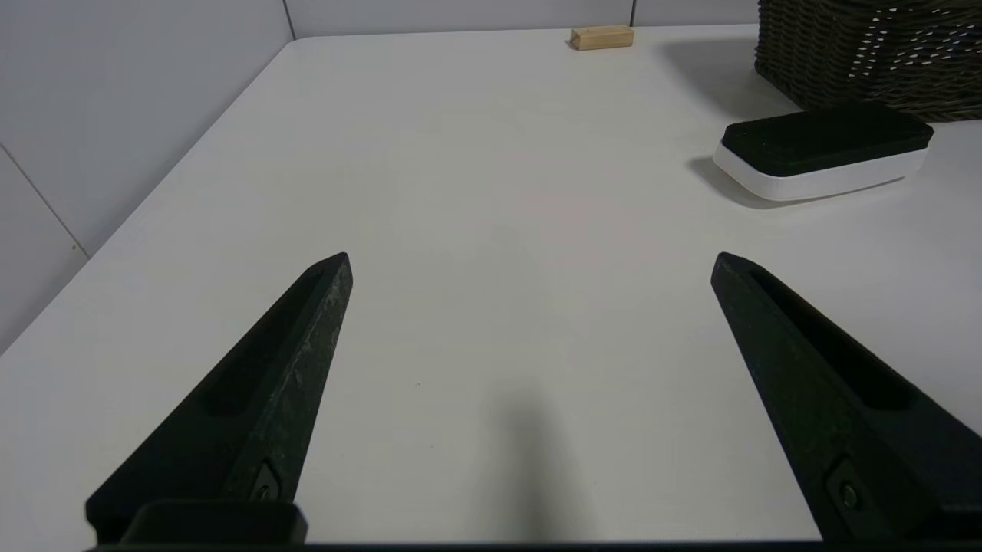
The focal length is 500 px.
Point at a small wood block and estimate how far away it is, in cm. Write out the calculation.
Pixel: (601, 36)
Opposite edges: (568, 40), (634, 35)
Size in pixels = √((634 - 568)² + (40 - 35)²) = 66 px
Physical size ≈ 6.8 cm
Depth = focal length · physical size / size in pixels = 500 · 6.8 / 66 = 51.5 cm
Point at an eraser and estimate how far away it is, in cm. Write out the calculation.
Pixel: (825, 149)
Opposite edges: (720, 168), (932, 137)
Size in pixels = √((932 - 720)² + (168 - 137)²) = 214 px
Physical size ≈ 13.0 cm
Depth = focal length · physical size / size in pixels = 500 · 13.0 / 214 = 30.4 cm
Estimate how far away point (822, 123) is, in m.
0.325
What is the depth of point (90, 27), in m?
0.315
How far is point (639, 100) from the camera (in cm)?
42.6
